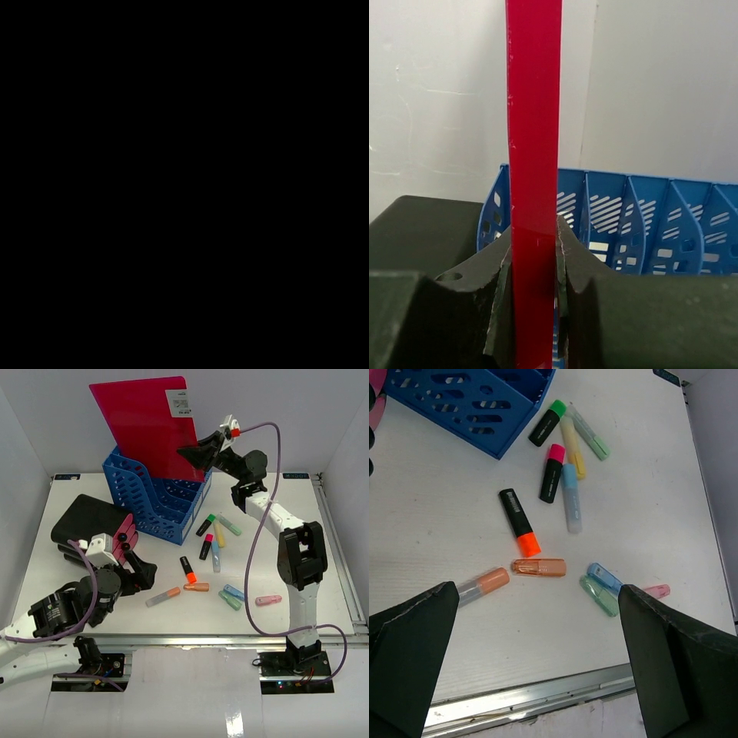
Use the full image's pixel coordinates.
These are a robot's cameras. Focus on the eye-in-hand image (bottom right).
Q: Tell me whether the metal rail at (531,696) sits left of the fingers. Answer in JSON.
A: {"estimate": true}
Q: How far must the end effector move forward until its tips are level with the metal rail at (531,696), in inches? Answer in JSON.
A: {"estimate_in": 1.1}
